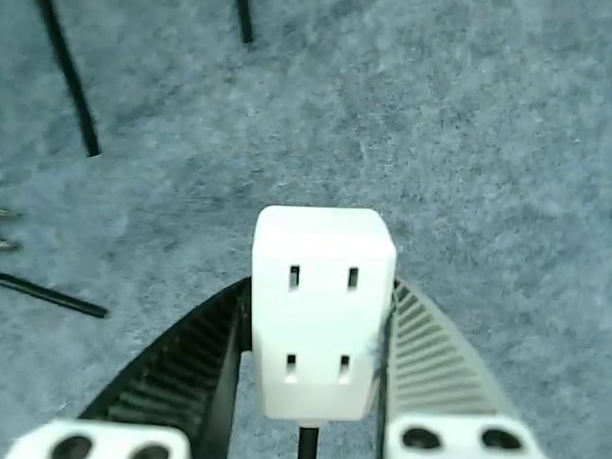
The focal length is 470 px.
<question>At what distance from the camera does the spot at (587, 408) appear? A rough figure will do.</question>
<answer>21 cm</answer>
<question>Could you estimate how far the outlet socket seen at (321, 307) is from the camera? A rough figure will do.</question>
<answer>11 cm</answer>
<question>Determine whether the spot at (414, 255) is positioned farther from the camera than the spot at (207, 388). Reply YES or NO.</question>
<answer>YES</answer>
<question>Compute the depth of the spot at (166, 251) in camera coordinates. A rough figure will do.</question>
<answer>19 cm</answer>
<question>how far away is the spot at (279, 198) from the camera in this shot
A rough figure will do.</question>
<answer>18 cm</answer>
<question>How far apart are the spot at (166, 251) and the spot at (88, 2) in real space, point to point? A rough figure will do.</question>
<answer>9 cm</answer>
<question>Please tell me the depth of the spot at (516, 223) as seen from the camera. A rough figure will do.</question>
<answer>18 cm</answer>
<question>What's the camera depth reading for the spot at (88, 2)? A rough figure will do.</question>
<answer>16 cm</answer>
